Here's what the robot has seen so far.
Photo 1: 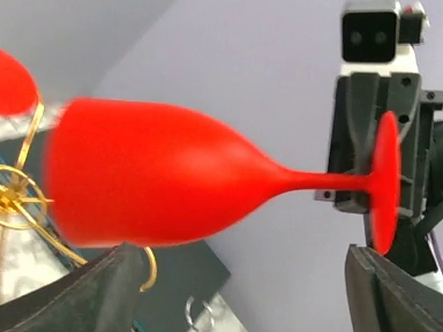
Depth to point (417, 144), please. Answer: Roughly 30.2 cm.
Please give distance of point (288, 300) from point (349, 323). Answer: Roughly 13.4 cm.
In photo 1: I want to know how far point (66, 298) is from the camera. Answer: Roughly 9.8 cm.
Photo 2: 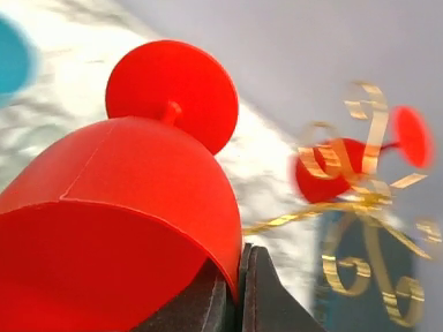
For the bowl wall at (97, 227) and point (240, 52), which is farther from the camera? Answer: Point (240, 52).
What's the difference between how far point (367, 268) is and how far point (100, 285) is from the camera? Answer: Roughly 68.7 cm.
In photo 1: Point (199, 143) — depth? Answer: Roughly 22.8 cm.
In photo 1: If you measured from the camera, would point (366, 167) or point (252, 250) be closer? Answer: Point (366, 167).
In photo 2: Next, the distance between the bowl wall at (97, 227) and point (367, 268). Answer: Roughly 78.3 cm.
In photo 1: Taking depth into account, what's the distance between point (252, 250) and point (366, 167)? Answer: Roughly 73.0 cm.
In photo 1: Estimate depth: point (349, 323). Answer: Roughly 90.1 cm.
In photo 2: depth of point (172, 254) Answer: Roughly 14.6 cm.
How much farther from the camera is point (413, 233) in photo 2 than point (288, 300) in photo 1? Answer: 14.8 cm.
